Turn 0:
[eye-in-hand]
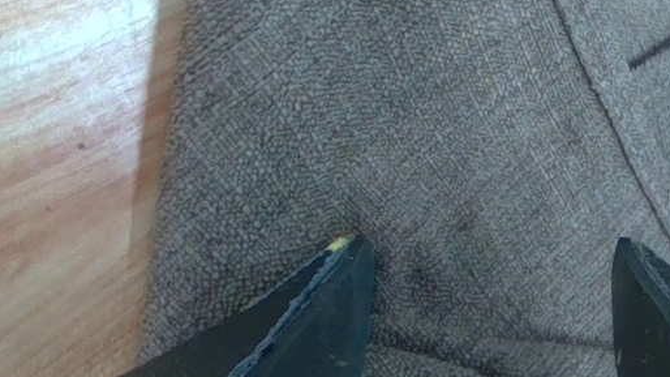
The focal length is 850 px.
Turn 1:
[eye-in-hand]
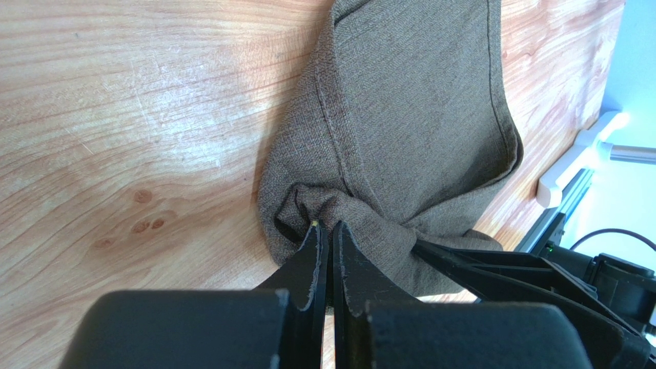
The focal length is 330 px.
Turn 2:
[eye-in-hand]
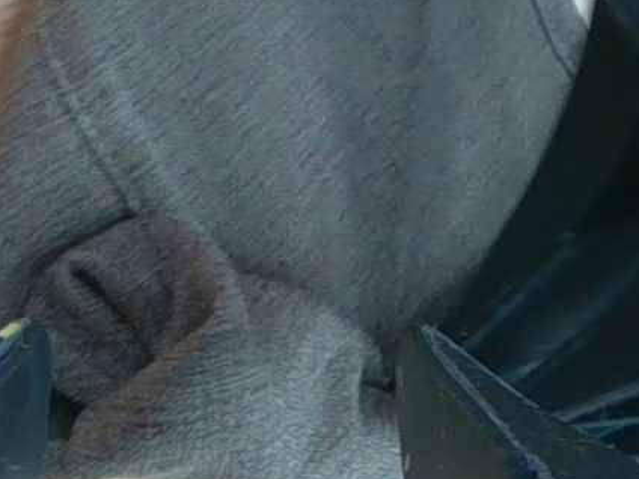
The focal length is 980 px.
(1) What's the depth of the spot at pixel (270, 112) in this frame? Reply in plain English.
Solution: It's 9.1 inches away.
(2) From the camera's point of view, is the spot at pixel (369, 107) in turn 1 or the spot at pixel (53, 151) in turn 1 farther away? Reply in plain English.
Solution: Farther: the spot at pixel (369, 107) in turn 1
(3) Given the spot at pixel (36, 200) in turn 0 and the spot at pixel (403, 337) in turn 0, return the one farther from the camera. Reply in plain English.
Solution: The farther one is the spot at pixel (403, 337) in turn 0.
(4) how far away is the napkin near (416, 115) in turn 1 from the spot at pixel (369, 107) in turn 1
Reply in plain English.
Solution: ~1.6 inches
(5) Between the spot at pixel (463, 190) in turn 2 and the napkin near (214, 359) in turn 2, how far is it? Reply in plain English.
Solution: Looks like 4.8 inches.
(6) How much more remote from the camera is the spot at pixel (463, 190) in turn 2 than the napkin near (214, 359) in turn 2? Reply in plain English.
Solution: By about 4.0 inches.
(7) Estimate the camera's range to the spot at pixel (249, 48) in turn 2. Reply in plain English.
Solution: Looks like 8.9 inches.
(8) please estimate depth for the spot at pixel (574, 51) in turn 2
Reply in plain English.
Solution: Looks like 12.5 inches.
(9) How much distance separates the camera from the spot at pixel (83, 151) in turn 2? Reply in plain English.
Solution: Somewhere near 7.5 inches.
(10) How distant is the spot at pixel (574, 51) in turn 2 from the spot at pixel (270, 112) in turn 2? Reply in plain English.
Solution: Best guess: 5.1 inches.
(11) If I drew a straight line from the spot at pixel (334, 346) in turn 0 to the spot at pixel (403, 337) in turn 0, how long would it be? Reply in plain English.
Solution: I get 1.7 inches.
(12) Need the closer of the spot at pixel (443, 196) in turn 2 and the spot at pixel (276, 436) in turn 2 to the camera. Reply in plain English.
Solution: It's the spot at pixel (276, 436) in turn 2.
